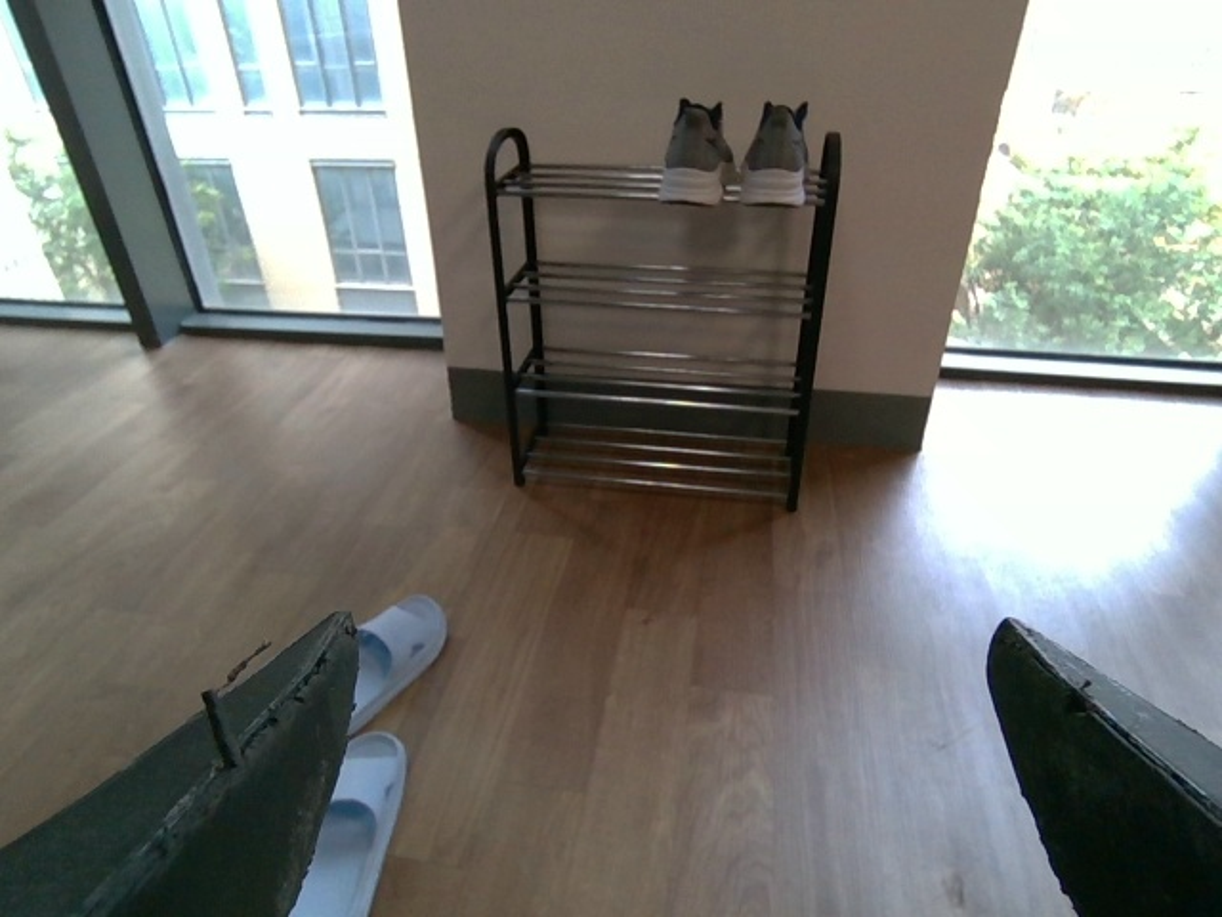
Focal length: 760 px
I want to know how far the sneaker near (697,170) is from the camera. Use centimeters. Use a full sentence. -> The z-distance from the camera to the sneaker near (697,170) is 98.4 centimeters.
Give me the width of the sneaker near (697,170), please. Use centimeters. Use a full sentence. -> The span of the sneaker near (697,170) from edge to edge is 8.3 centimeters.
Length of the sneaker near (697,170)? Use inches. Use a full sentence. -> Lengthwise, the sneaker near (697,170) comes in at around 4.8 inches.
